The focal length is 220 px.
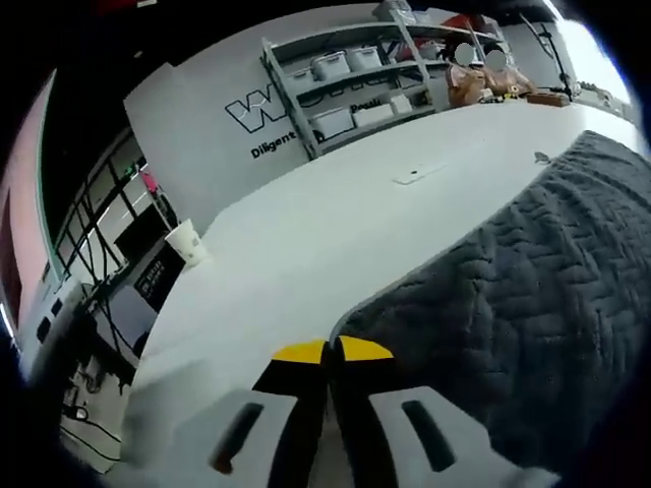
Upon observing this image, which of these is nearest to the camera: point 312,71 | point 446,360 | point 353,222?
point 446,360

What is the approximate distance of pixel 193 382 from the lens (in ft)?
0.425

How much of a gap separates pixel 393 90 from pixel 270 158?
169.4 cm

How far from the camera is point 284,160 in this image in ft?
7.643

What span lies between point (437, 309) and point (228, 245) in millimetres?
373

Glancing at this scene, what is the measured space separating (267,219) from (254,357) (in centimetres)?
30.2

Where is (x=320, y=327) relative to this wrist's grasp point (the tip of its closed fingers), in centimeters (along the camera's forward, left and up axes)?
(1.4, 0.3, -0.7)

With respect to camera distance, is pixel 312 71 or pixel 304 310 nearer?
pixel 304 310

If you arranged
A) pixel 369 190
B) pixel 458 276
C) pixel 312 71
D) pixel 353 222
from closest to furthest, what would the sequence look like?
pixel 458 276
pixel 353 222
pixel 369 190
pixel 312 71

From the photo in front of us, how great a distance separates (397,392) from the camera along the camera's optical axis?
57 millimetres

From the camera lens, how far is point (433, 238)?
0.163m

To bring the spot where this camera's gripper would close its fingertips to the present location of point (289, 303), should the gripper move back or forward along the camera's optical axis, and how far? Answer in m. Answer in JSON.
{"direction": "forward", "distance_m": 0.050}

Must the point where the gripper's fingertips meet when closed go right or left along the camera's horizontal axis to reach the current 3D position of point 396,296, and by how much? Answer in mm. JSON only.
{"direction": "right", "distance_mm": 45}

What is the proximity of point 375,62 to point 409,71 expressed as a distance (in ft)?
3.407

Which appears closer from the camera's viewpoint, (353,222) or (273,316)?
(273,316)

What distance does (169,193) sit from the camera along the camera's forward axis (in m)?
1.931

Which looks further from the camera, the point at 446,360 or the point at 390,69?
the point at 390,69

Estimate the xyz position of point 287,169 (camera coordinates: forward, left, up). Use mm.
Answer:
(2377, 489, 870)

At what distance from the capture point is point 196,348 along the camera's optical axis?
6.60 inches

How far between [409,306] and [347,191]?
253mm

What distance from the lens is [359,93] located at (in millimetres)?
2192

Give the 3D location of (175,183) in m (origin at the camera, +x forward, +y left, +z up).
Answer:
(1.939, 1.767, 0.693)

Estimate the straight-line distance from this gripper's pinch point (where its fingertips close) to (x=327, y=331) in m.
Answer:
0.012

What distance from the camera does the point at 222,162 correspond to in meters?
2.117

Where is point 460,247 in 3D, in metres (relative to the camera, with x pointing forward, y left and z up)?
(0.135, -0.095, -0.003)

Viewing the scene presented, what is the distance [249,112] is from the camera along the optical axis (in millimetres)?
1986

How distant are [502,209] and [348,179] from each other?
291 mm
